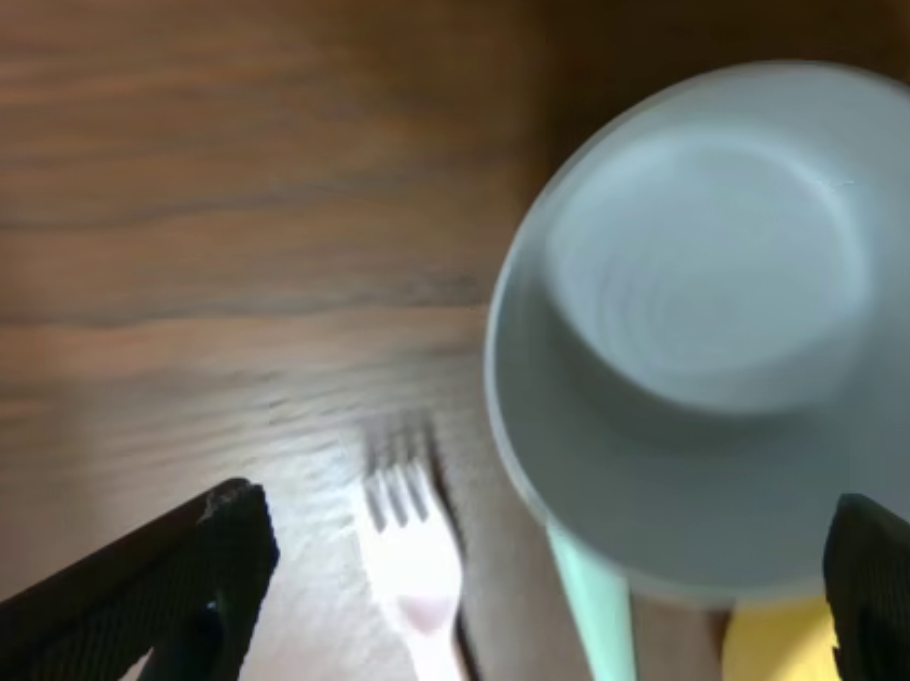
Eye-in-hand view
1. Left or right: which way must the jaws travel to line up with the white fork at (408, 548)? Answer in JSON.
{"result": "left"}
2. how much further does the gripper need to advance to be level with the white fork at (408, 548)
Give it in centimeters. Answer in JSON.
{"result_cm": 8.0}
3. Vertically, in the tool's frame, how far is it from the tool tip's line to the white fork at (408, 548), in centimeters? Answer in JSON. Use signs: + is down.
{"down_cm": 8.0}
